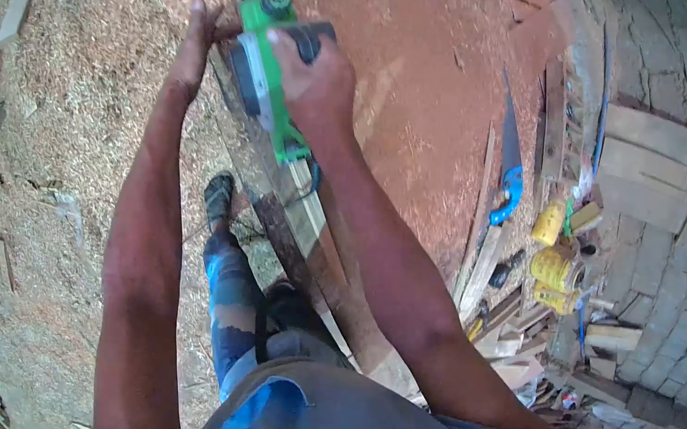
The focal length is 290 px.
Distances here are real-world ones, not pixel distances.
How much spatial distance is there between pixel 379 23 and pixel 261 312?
2.143 feet

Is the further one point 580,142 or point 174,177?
point 580,142

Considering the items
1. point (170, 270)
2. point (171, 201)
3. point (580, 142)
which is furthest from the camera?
point (580, 142)

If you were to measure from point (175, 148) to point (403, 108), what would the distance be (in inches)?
16.84

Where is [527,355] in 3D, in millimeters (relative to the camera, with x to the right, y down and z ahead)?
(1035, 794, 1195)

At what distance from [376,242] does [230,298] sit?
1.499 ft

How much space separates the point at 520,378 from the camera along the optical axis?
1282 mm

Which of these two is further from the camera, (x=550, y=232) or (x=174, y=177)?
(x=550, y=232)

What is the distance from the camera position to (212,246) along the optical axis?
809 millimetres

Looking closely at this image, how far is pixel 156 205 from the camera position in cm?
25.2

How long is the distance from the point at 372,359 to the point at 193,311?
90.7cm

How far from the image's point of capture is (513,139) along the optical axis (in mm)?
628

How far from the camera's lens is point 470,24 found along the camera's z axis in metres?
0.49

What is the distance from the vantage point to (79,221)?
794 millimetres

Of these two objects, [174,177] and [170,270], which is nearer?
[170,270]

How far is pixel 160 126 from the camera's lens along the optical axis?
0.26 meters

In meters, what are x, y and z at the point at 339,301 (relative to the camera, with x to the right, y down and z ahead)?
(-0.007, 0.188, 0.592)

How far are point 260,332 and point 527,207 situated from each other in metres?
0.81

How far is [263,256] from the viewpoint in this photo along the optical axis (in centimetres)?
123.3

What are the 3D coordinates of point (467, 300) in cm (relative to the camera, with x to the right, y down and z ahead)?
(37.0, 25.6, 76.2)

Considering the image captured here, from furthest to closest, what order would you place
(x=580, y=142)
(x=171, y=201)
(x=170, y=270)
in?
(x=580, y=142), (x=171, y=201), (x=170, y=270)

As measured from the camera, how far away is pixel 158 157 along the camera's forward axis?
0.848 ft

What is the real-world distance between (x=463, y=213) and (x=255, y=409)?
2.059 ft
